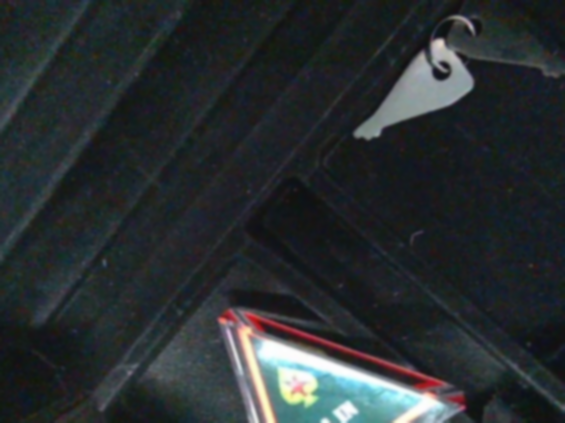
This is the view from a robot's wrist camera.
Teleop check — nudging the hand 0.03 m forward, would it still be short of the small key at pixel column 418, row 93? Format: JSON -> {"result": true}
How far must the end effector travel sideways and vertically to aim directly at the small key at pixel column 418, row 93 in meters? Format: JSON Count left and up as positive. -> {"left_m": -0.035, "up_m": 0.062}
